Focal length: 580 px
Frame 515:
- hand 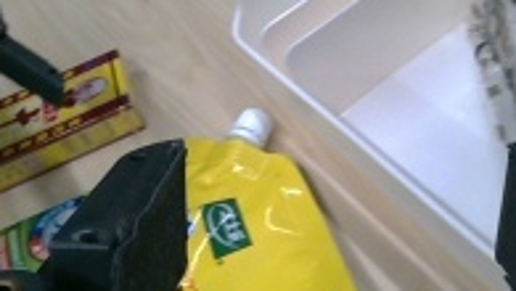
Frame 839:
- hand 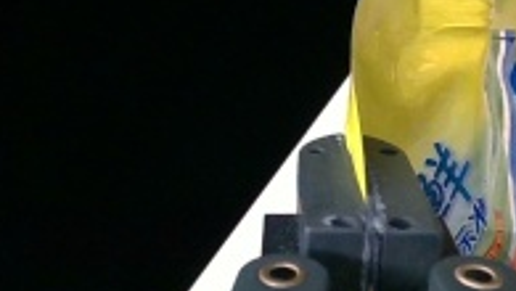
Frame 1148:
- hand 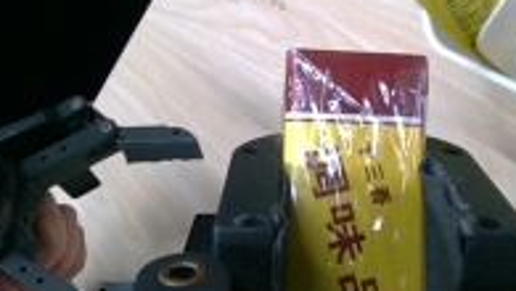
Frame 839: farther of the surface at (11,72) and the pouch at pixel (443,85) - the surface at (11,72)
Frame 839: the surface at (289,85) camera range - 45.9in
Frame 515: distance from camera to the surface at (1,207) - 14.2in
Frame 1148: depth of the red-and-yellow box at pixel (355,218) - 3.7in
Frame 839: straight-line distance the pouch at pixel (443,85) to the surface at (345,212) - 2.8in
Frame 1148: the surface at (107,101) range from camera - 19.9in
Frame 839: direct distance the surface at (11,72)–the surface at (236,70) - 15.3in
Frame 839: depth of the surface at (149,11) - 38.8in
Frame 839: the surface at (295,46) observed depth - 45.0in
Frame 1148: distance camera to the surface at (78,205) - 19.3in
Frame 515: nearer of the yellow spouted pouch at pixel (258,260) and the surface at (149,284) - the surface at (149,284)
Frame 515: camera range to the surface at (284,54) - 11.9in
